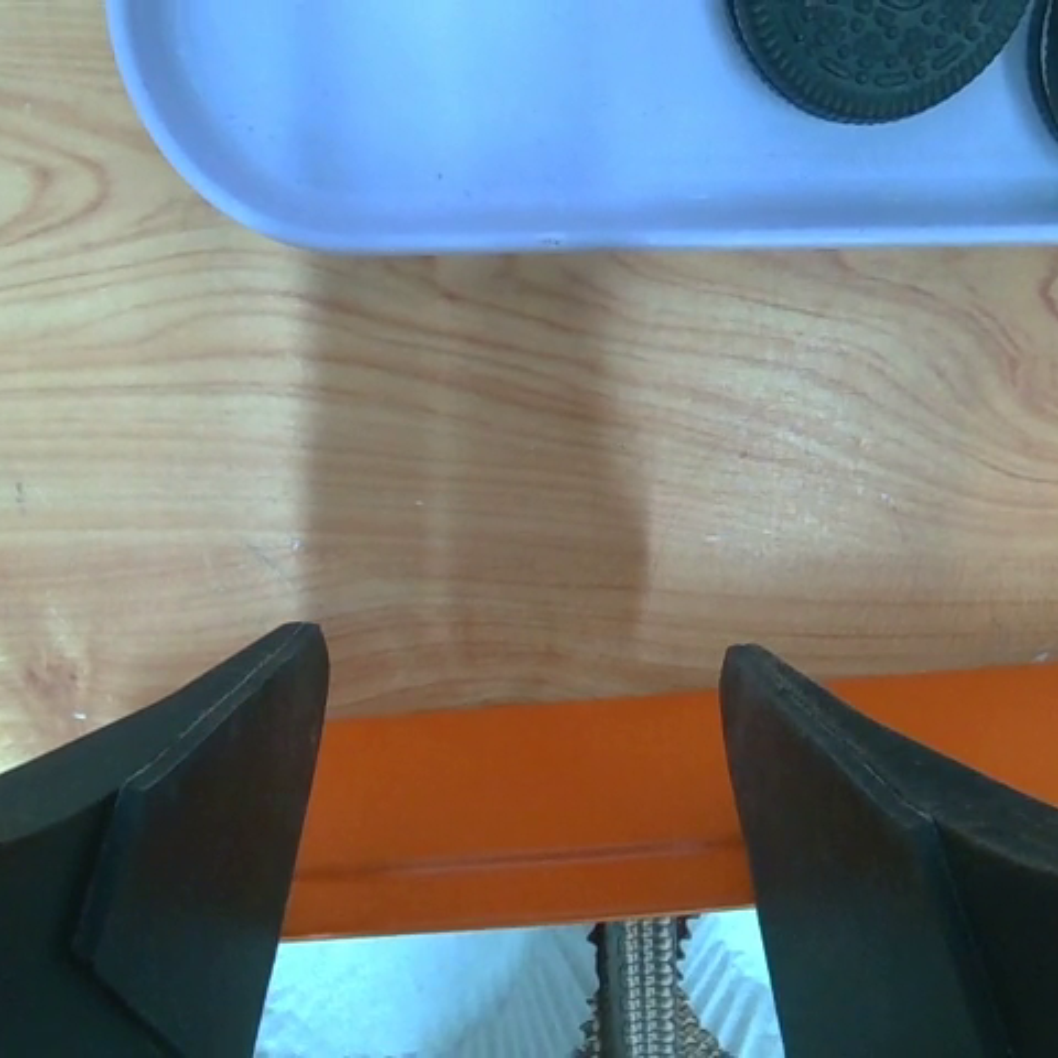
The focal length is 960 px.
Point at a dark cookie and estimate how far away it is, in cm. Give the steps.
Position in the image: (862, 60)
Endpoints: (754, 61), (990, 61)
Apparent span = 990 - 754 = 236 px
True span: about 3.6 cm
Distance from the camera = focal length * true span / apparent span = 960 * 3.6 / 236 = 14.6 cm
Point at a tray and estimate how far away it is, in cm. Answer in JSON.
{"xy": [389, 126], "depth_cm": 15.6}
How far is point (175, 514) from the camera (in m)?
0.18
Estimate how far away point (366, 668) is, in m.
0.19
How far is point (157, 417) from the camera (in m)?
0.17
